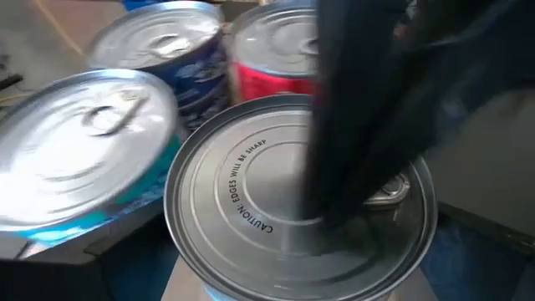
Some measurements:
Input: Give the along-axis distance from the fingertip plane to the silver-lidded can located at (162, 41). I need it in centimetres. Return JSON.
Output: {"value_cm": 7.4}
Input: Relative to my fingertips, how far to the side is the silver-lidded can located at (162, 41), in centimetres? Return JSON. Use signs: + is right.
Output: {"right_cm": -7.3}
